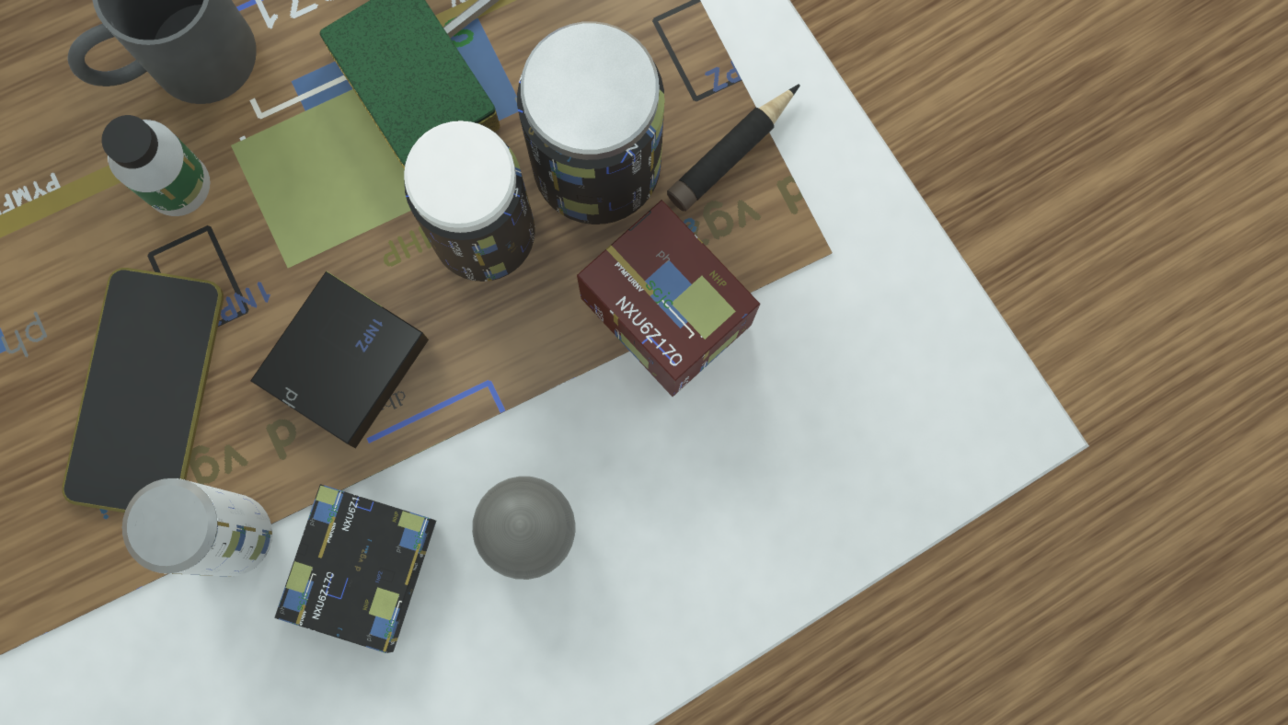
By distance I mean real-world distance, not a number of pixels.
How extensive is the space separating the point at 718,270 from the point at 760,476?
14.5 cm

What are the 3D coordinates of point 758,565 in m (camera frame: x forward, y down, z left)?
(0.949, 0.131, -0.074)

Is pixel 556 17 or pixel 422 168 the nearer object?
pixel 422 168

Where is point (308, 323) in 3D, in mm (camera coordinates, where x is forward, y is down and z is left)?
(942, -25, 215)

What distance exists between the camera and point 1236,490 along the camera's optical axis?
1.759 m

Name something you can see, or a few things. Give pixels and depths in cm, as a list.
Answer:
- can (195, 529): 81.5 cm
- sponge (406, 71): 95.6 cm

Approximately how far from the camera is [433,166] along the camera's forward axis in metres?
0.843

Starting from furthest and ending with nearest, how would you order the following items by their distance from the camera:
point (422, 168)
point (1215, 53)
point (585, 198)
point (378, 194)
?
point (1215, 53) → point (378, 194) → point (585, 198) → point (422, 168)

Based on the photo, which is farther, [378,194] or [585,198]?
[378,194]

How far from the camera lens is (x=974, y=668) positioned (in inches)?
67.89

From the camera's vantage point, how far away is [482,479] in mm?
957

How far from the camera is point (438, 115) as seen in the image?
952mm

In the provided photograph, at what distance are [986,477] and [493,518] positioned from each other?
32.3cm

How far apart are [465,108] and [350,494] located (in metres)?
0.260

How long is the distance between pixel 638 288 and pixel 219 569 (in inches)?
11.89

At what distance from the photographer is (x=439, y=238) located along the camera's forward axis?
0.868 meters

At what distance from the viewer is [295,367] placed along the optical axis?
3.076 ft

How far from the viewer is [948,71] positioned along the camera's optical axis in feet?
6.038
